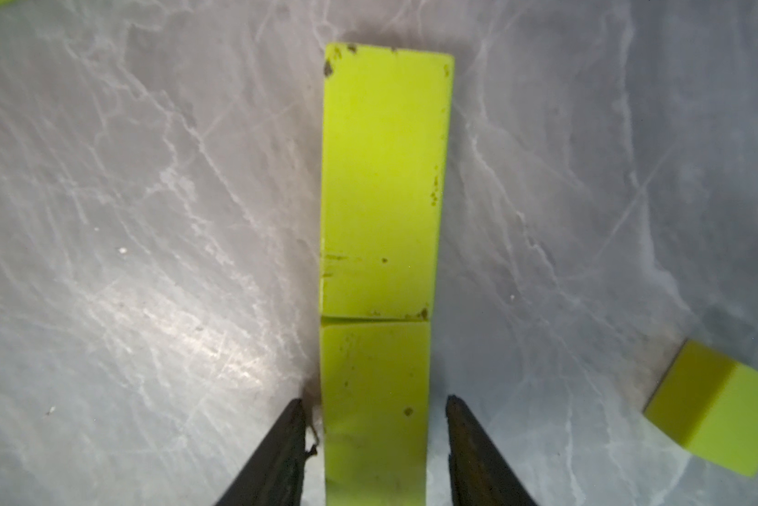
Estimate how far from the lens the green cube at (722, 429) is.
9.6 cm.

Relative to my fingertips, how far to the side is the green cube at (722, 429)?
Right 10.7 cm.

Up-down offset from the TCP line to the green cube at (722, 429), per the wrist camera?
Down 0.4 cm.

